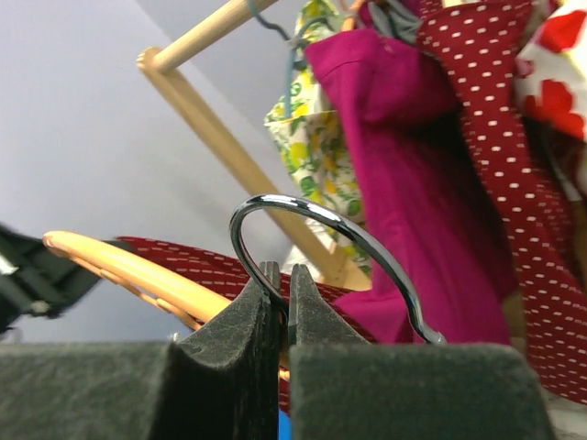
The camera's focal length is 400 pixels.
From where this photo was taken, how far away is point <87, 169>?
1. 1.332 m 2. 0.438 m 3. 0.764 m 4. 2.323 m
3.
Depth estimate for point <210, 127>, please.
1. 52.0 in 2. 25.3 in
2.
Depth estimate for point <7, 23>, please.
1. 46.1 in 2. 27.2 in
2.
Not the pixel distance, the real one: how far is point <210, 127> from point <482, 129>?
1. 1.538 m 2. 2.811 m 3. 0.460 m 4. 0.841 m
3.
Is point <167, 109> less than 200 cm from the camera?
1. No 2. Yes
2.
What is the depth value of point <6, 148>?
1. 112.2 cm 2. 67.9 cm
2.
